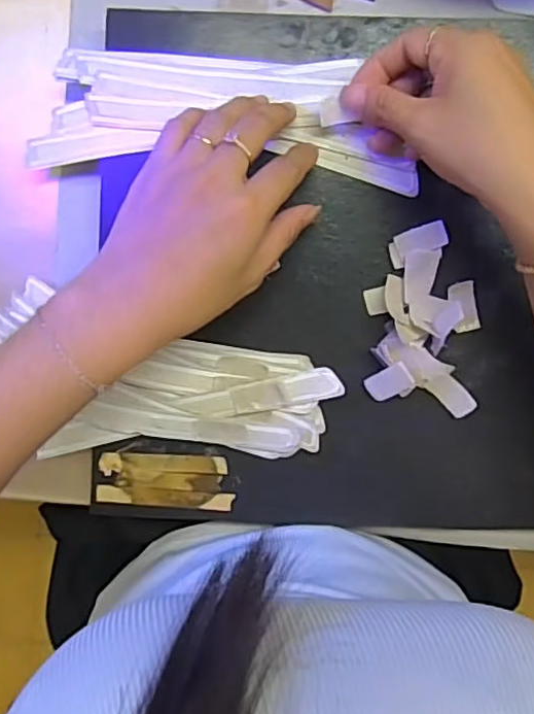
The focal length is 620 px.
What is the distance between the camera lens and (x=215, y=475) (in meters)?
0.388

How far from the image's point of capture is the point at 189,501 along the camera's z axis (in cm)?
38.9

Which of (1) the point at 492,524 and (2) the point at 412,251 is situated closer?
(2) the point at 412,251

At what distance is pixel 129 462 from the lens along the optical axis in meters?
0.388

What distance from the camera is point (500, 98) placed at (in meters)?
0.272

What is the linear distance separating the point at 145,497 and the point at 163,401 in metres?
0.064

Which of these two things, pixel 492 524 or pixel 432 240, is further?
pixel 492 524

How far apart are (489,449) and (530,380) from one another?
48 mm

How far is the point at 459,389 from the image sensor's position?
1.217 ft

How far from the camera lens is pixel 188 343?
0.369 meters

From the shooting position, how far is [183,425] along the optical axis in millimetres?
371

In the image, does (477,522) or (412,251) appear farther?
(477,522)

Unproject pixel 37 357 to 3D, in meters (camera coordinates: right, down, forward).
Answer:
(-0.106, -0.001, 0.287)

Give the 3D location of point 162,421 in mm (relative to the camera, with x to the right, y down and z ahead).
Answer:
(-62, 36, 371)

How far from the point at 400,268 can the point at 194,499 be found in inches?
7.29

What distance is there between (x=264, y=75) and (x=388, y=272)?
0.137m

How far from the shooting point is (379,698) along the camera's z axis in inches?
9.02

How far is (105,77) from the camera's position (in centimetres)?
34.1

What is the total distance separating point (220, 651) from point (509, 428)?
0.231 meters

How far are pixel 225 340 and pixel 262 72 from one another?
16.0 centimetres

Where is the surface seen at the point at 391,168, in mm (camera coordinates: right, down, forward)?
(74, -111, 355)
